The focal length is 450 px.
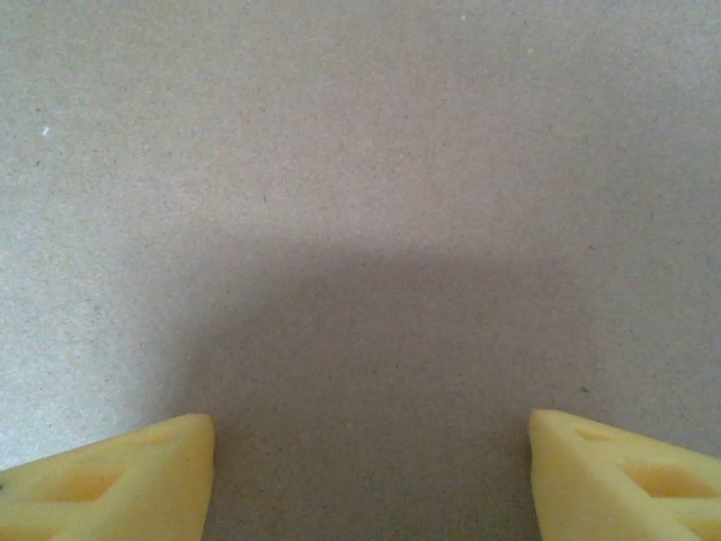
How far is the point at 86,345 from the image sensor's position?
0.332 ft

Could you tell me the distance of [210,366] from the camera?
0.327ft

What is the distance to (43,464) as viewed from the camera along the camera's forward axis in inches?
2.77

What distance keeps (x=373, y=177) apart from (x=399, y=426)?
0.189 ft

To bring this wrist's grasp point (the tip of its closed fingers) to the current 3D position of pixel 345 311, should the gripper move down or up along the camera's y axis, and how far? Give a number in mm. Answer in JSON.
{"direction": "up", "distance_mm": 26}

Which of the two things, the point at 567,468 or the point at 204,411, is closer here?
the point at 567,468

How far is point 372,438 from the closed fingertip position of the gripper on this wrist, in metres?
0.003

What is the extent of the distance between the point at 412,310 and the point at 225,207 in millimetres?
51

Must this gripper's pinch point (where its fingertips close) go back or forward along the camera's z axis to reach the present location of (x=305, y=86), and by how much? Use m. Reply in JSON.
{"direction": "forward", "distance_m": 0.019}

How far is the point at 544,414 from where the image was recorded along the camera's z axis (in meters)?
0.087

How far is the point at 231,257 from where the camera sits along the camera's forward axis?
0.104 metres

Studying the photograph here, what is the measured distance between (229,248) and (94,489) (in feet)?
0.178

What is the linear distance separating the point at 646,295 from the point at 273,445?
0.295 ft

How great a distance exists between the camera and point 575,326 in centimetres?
9.9

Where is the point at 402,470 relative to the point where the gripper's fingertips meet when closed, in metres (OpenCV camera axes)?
(0.007, 0.007, 0.002)

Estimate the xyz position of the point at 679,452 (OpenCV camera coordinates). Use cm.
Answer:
(5.1, 2.9, 7.1)

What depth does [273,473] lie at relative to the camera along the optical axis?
95 mm

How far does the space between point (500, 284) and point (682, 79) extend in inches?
2.77

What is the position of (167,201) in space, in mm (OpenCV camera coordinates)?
(-47, -18, 107)

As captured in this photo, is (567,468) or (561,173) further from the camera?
(561,173)

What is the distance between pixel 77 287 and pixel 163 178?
33 mm

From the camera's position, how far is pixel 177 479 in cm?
7.8

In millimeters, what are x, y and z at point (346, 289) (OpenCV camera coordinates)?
(-3, 3, 102)

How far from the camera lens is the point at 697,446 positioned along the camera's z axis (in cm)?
9.4
